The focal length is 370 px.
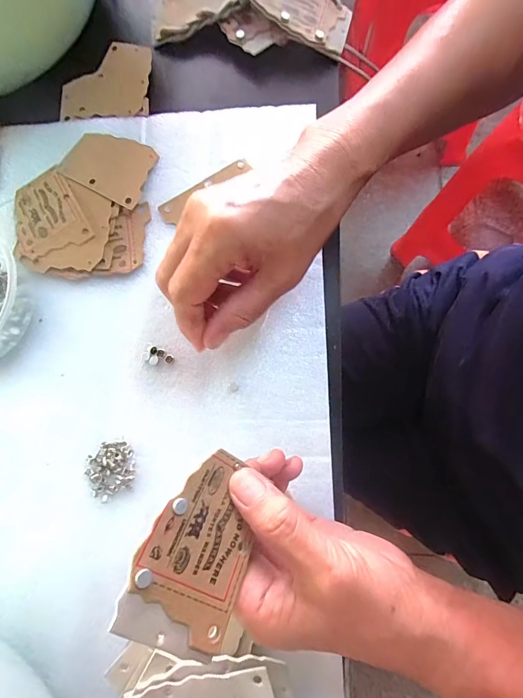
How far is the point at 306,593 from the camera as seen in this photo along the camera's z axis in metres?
0.171

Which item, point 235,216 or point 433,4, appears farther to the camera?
point 433,4

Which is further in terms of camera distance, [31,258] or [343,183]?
[31,258]

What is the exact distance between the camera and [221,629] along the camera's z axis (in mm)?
170

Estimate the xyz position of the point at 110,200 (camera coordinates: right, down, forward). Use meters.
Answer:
(-0.118, -0.117, 0.292)

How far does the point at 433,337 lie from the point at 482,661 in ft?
0.924

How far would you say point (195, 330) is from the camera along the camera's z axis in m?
0.221

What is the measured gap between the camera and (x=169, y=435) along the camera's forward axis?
261 millimetres

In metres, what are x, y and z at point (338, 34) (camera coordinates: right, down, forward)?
(0.064, -0.262, 0.310)

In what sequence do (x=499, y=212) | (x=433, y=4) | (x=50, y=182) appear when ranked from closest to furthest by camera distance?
(x=50, y=182), (x=433, y=4), (x=499, y=212)

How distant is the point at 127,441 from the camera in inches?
10.31

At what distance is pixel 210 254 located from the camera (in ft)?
0.621

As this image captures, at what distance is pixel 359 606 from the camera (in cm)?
16.6

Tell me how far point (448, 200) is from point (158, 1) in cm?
63.4

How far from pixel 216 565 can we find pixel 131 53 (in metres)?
0.410

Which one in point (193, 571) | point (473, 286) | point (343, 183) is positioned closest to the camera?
point (193, 571)

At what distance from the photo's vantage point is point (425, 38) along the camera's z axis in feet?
0.746

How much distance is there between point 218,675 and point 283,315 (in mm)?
218

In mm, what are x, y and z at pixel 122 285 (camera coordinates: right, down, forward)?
(-107, -49, 285)

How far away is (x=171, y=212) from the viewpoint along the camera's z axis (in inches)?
11.46

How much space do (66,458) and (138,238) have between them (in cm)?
17.0

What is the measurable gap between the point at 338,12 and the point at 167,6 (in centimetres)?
15.4
